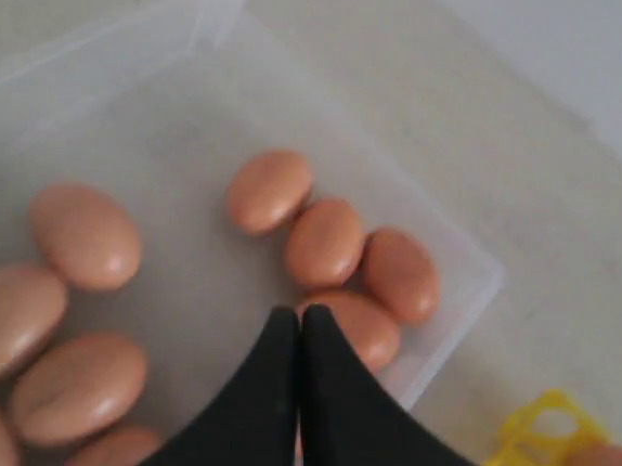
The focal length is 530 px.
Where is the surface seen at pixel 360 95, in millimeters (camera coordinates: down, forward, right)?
(-99, 381, 36)

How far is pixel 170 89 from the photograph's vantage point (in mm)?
330

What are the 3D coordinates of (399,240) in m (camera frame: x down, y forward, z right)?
(0.004, 0.297, 0.049)

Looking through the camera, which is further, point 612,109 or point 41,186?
point 612,109

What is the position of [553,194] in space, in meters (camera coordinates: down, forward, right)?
(-0.029, 0.407, 0.183)

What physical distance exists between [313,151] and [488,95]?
17.0cm

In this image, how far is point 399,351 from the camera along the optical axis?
304 mm

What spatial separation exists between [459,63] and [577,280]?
7.41 inches

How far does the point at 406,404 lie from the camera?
250 mm

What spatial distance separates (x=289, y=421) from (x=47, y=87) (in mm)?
245

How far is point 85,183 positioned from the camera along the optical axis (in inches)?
11.52

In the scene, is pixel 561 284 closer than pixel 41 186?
No

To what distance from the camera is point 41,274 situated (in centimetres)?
23.2

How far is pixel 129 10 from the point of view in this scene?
13.42 inches

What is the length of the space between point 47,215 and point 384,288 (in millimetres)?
171

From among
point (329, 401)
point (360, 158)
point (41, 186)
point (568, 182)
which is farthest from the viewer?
point (568, 182)

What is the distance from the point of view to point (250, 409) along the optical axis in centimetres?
7.9

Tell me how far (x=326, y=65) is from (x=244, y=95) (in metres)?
0.072

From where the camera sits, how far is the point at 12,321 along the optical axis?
0.721 feet

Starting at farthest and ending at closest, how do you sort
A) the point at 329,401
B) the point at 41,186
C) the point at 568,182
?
1. the point at 568,182
2. the point at 41,186
3. the point at 329,401

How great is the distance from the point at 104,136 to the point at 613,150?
40.0 centimetres

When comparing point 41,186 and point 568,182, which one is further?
point 568,182

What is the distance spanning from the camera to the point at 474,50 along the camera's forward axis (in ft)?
1.445
